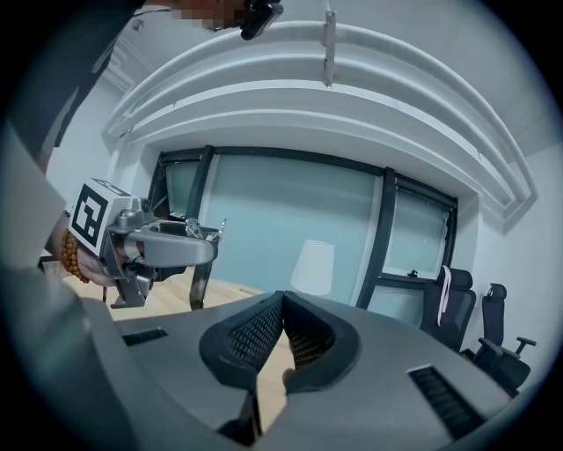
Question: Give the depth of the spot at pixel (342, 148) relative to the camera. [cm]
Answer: around 81.6cm

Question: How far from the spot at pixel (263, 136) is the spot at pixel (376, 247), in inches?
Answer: around 46.9in

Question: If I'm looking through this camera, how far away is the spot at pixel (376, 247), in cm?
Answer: around 88.3cm

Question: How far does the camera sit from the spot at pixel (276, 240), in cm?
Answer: around 105.8cm

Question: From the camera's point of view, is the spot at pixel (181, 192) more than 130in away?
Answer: no

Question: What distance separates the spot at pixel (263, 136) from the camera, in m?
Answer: around 0.882m

